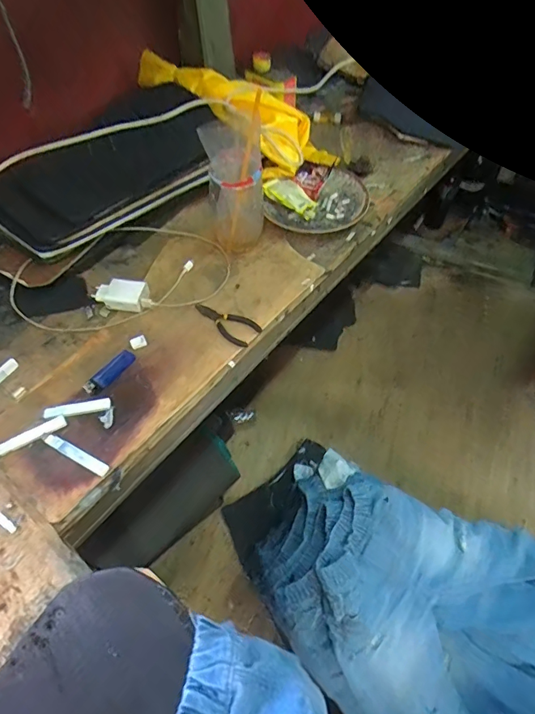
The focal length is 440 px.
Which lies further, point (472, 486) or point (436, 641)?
point (472, 486)

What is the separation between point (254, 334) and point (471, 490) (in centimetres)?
100.7

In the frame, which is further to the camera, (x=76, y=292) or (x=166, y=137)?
(x=166, y=137)

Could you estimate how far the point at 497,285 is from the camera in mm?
1775

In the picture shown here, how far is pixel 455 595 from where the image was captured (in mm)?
957

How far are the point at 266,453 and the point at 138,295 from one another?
2.618ft

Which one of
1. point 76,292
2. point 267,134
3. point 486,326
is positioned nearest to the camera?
point 76,292

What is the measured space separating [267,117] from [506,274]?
1.405 metres

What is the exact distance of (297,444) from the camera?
140.0 cm

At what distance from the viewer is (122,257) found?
29.98 inches

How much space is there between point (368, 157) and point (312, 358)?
790mm

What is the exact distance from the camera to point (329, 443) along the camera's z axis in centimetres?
140.6

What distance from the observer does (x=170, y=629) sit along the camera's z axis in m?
0.427

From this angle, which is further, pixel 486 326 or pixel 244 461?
pixel 486 326

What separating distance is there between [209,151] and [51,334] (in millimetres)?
369

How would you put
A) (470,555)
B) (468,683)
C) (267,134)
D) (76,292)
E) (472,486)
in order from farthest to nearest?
(472,486), (470,555), (468,683), (267,134), (76,292)

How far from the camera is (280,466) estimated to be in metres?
1.353

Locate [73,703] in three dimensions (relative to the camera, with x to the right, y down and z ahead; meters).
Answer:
(-0.175, 0.312, 0.401)

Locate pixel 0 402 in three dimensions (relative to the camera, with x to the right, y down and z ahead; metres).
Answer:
(-0.358, 0.060, 0.596)

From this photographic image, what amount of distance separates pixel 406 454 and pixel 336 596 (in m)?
0.653

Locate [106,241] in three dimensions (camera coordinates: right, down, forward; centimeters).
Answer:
(-26.4, -18.9, 72.8)

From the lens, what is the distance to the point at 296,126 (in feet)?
2.823

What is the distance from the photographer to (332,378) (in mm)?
1523
